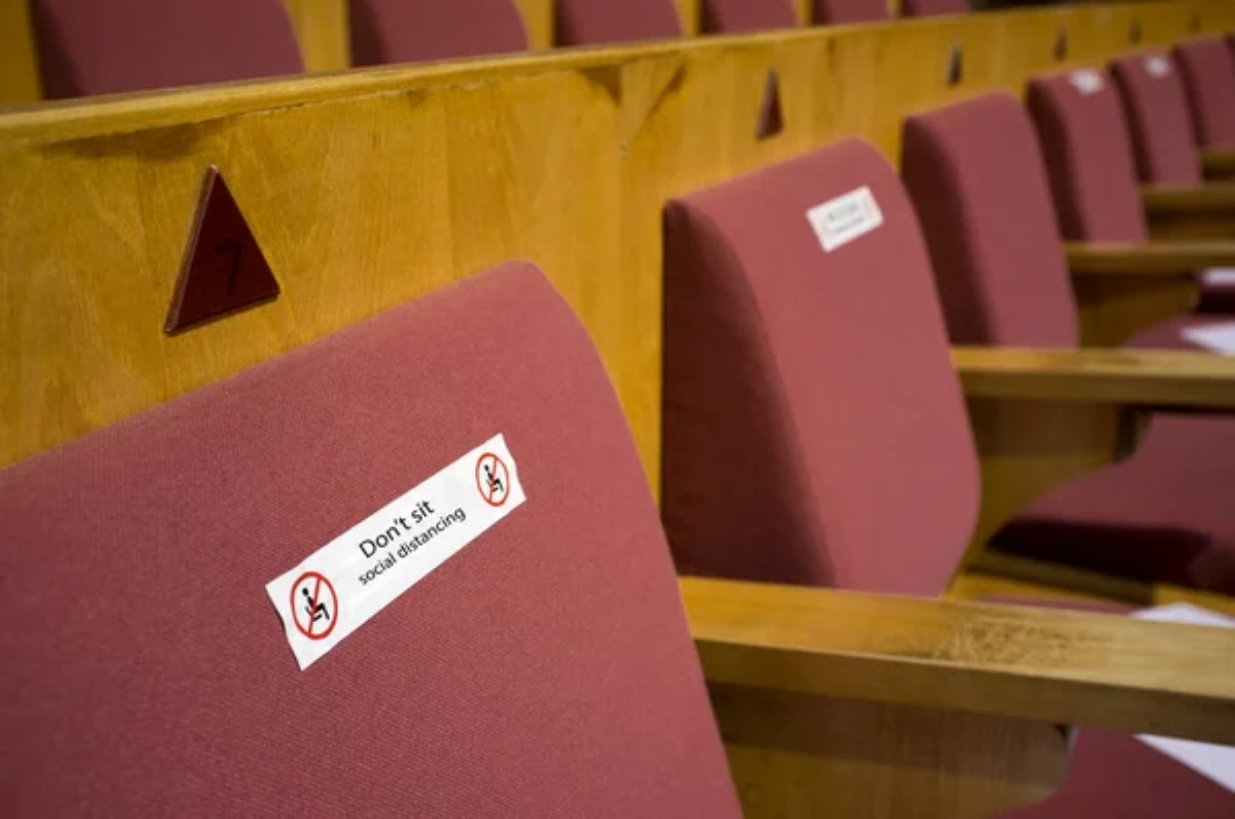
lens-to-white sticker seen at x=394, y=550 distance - 109.0 cm
